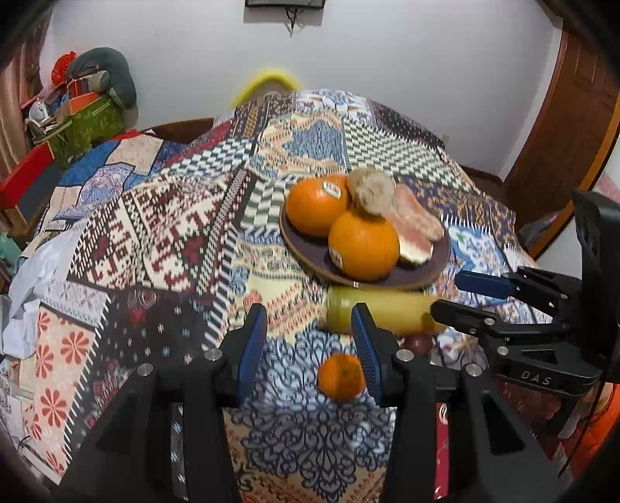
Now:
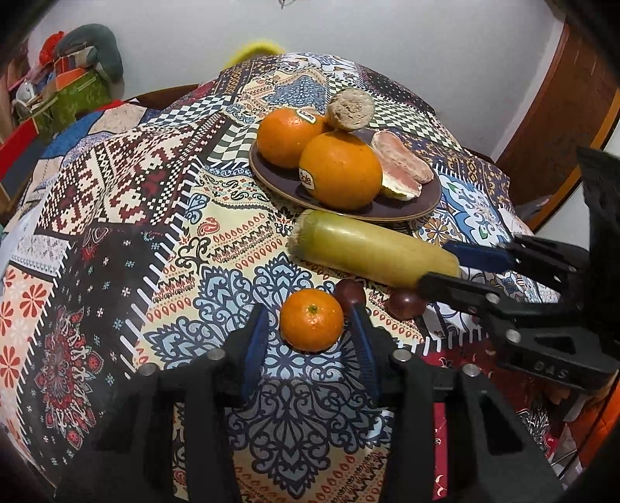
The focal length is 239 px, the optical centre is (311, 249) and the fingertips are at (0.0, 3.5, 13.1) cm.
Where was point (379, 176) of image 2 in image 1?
[397, 247]
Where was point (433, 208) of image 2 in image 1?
[442, 266]
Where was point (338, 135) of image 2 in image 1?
[363, 215]
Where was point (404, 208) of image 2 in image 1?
[417, 270]
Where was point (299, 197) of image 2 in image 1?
[328, 269]
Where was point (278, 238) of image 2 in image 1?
[312, 307]
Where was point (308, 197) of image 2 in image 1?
[336, 270]
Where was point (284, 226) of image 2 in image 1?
[316, 294]
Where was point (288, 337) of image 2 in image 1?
[326, 391]
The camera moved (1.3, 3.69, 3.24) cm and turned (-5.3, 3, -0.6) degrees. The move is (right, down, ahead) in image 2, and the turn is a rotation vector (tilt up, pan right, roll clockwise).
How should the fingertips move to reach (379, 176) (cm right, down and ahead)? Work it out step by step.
Same point in image 1: (397, 247)
Lens distortion: too large to triangulate
Estimated depth ~ 16.4 cm
Right of the camera ~ 5.0 cm
Down from the camera ~ -5.4 cm
Offset = (right, down, depth) - fingertips = (5.0, -5.4, 16.4) - (0.0, 3.5, 13.1) = (5.0, -8.9, 3.3) cm
If I closed now, would that point be between the fingertips? no
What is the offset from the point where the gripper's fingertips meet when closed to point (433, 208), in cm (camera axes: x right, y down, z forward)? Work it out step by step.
Same point in image 1: (442, 266)
Lens distortion: too large to triangulate
Estimated depth ~ 18.0 cm
Right of the camera ~ 10.2 cm
Down from the camera ~ -3.5 cm
Offset = (right, down, depth) - fingertips = (10.2, -3.5, 18.0) - (0.0, 3.5, 13.1) = (10.2, -7.0, 4.9) cm
If I closed now, would that point be between the fingertips? no
